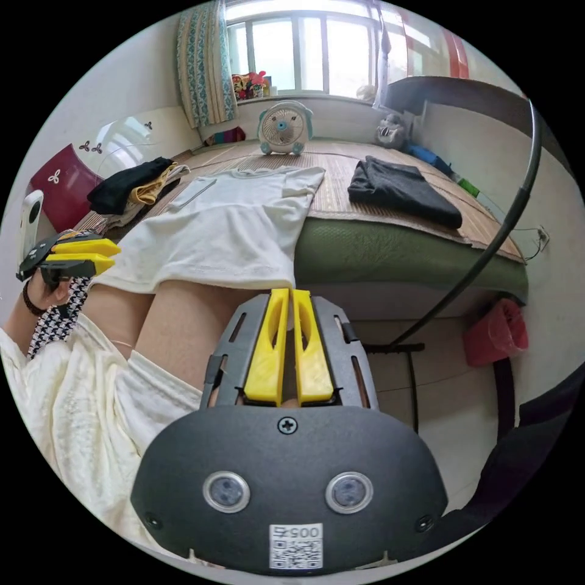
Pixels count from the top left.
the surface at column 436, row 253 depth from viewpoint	330 millimetres
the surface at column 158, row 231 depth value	251 millimetres
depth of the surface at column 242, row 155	809 millimetres
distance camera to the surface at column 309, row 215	357 millimetres
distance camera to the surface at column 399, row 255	344 millimetres
